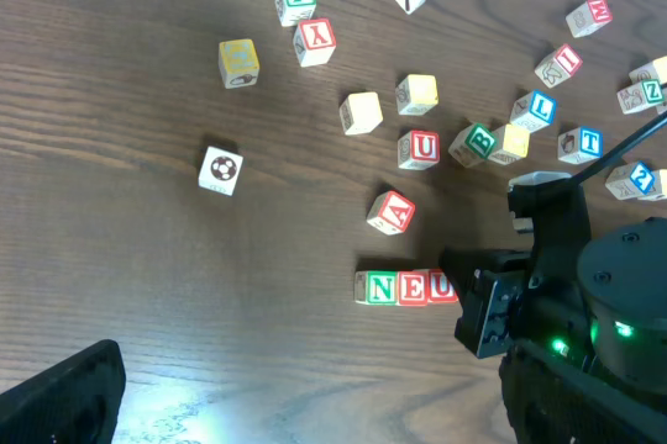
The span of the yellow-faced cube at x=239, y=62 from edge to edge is 3.4cm.
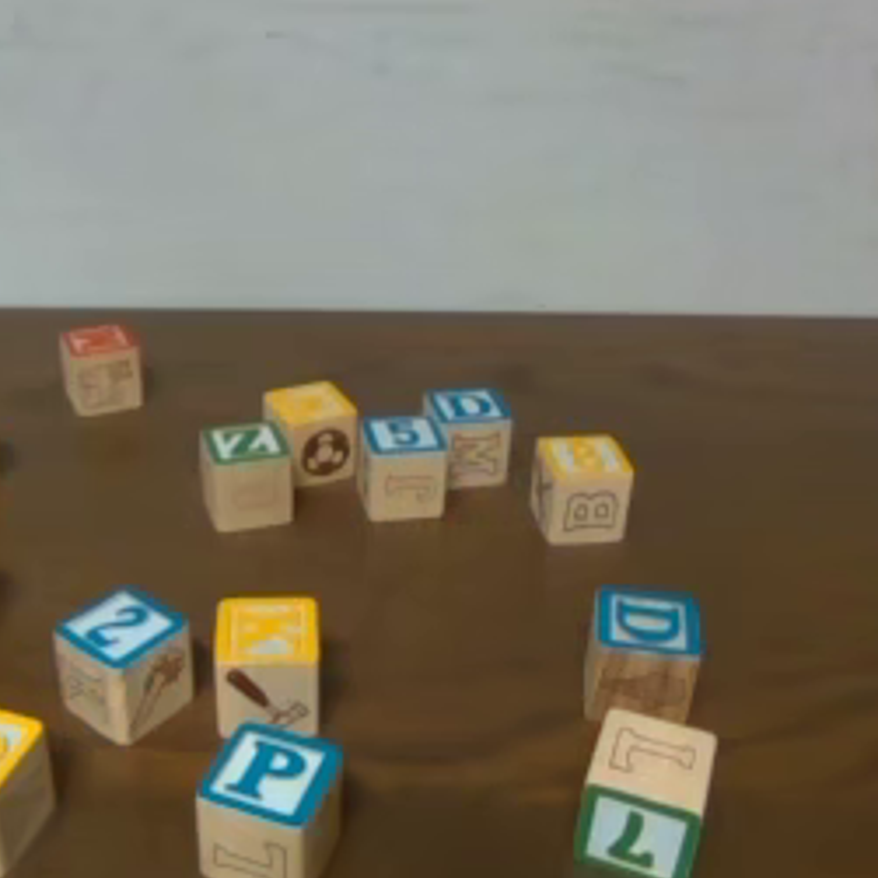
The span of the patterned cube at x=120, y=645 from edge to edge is 4.3cm.
